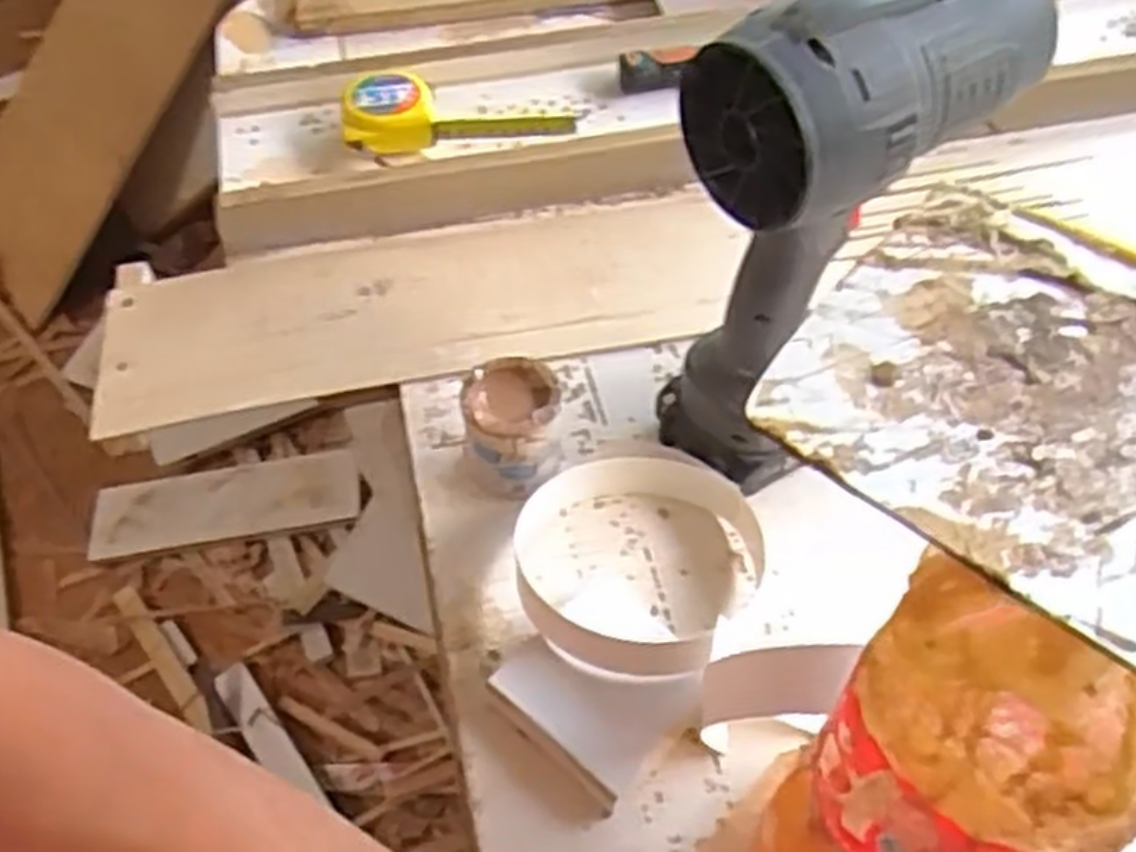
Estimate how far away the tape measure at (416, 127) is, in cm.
75.4
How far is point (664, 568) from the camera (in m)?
0.516
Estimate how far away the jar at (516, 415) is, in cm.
57.9
